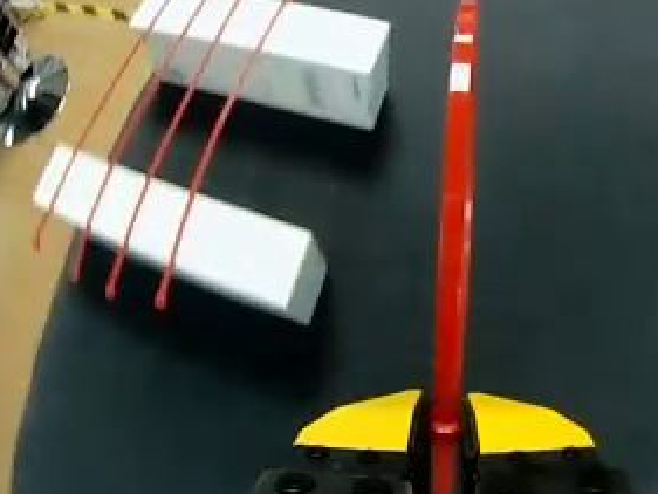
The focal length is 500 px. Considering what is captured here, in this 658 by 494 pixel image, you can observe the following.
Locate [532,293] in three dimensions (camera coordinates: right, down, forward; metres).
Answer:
(0.198, 0.050, 0.459)

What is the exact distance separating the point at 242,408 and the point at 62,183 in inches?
10.53

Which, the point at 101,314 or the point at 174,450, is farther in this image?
the point at 101,314

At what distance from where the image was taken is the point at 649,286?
1.456 ft

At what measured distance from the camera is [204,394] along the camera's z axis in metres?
0.467

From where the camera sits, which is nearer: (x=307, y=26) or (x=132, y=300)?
(x=307, y=26)

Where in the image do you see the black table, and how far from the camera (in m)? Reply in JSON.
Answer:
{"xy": [584, 263], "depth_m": 0.461}

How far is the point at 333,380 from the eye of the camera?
1.504ft

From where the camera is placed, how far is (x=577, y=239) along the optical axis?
1.534ft

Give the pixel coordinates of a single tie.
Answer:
(455, 169)

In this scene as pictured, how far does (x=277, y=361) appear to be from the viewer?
0.469 meters

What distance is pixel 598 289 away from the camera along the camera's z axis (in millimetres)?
451

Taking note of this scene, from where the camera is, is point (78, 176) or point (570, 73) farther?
point (570, 73)

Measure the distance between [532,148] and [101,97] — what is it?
1505mm

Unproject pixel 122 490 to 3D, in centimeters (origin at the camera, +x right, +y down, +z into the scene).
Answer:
(-22.9, 25.4, 44.5)

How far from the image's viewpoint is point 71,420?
0.471 m

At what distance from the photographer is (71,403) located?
475 millimetres

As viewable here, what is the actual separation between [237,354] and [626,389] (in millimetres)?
386

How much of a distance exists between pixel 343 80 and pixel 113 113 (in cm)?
132.7
